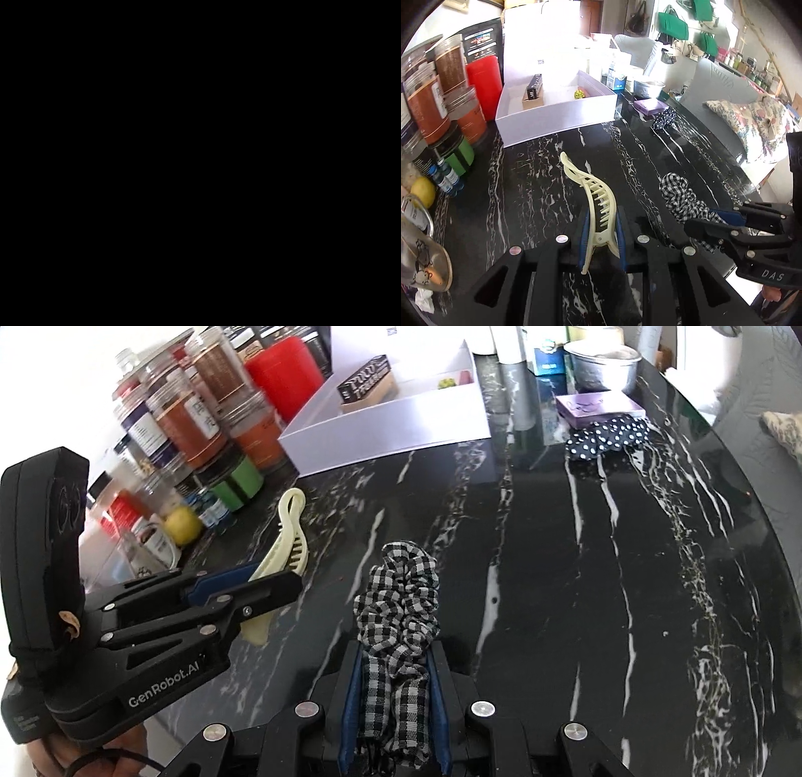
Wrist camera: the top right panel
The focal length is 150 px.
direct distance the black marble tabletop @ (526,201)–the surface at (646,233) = 6.1 in
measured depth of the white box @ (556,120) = 9.8 in
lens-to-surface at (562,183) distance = 7.9 in
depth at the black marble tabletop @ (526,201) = 7.0 in
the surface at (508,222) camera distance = 6.1 in
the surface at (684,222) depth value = 4.8 in
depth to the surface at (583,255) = 2.9 in
